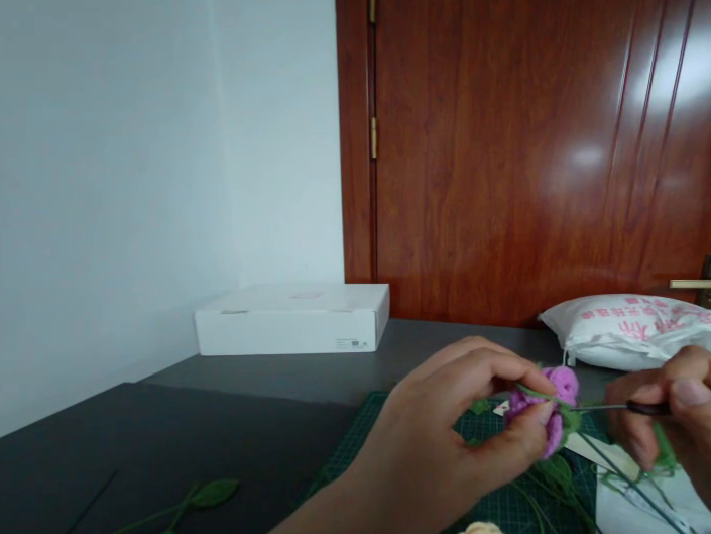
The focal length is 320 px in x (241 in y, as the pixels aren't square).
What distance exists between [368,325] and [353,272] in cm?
30.3

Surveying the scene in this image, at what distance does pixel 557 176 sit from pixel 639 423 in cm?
73.6

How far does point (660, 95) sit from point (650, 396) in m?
0.867

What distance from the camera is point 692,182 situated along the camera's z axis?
0.519m

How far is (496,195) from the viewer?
73.2 cm

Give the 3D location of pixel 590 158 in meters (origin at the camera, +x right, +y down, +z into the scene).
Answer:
(0.526, -0.339, 0.606)

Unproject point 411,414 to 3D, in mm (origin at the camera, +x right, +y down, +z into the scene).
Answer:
(24, 86, 145)

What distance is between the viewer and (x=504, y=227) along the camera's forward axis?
2.464 feet

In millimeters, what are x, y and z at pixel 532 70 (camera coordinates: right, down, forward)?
(377, -590, 612)

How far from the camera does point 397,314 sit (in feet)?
3.205

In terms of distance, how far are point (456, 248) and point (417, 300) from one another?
23.7 centimetres

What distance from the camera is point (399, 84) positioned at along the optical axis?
76.2 centimetres

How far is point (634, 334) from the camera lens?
43.7 centimetres

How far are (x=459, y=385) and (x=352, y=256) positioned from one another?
32.29 inches

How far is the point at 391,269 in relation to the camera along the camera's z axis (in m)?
0.935

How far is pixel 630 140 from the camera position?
1.835 feet

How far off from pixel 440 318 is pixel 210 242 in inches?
28.58

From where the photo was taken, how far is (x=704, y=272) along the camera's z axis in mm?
542
